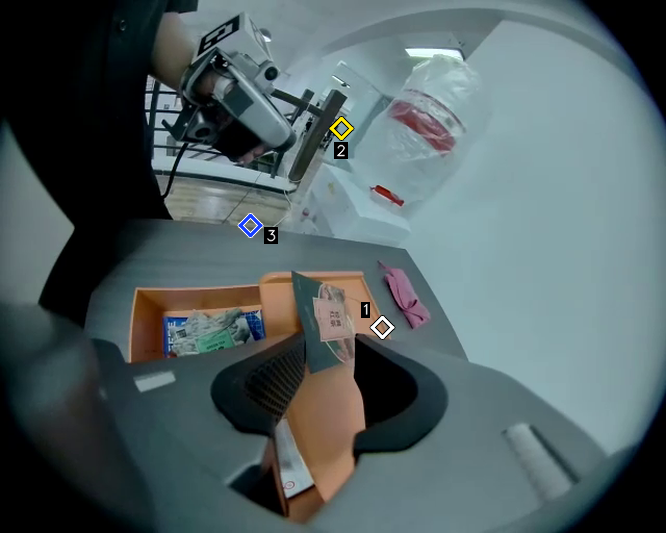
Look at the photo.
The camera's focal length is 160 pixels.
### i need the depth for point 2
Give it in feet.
10.8 feet

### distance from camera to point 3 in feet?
4.0 feet

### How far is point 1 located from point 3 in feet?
4.4 feet

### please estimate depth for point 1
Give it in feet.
0.6 feet

